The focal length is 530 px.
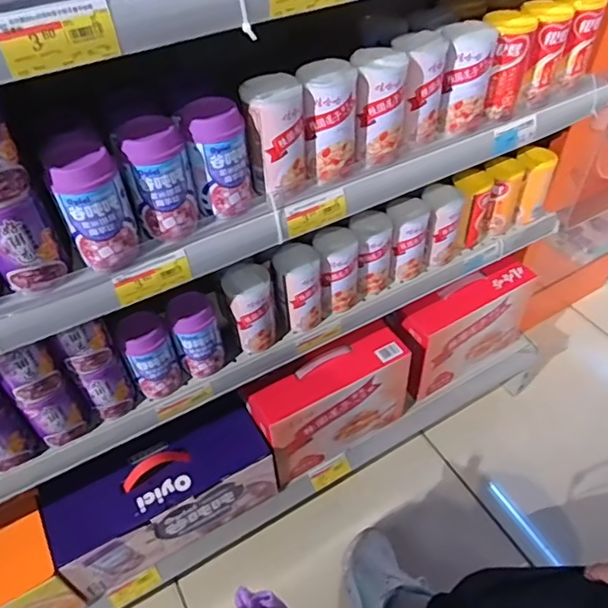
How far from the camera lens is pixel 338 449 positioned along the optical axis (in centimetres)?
95.5

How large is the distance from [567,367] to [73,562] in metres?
1.12

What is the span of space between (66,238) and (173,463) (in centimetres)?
43.9

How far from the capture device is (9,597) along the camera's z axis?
28.17 inches

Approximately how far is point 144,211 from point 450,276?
1.690ft

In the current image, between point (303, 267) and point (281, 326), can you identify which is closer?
point (303, 267)

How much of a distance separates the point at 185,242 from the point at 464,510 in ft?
2.67

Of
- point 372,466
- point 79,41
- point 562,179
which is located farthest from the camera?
point 372,466

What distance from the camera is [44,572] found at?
73.2 centimetres

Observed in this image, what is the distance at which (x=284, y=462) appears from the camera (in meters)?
0.88

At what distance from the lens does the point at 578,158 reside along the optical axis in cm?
102.7

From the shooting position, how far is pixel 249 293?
2.275 ft

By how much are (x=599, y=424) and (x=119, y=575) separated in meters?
1.03

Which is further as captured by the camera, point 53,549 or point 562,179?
point 562,179

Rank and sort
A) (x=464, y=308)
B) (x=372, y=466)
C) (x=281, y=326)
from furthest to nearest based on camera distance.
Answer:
(x=372, y=466) → (x=464, y=308) → (x=281, y=326)

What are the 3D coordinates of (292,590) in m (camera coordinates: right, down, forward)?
(-0.024, 0.580, 1.071)

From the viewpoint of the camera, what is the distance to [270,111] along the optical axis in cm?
53.4

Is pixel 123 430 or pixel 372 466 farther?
pixel 372 466

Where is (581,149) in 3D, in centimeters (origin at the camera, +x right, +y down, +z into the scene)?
(53.4, -29.7, 101.8)

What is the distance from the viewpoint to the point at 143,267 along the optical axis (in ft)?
1.81

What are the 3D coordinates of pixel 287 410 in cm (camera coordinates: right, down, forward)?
(-2.5, 16.5, 82.0)

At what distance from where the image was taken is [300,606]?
106.2cm

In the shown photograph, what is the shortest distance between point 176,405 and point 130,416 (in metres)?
0.06
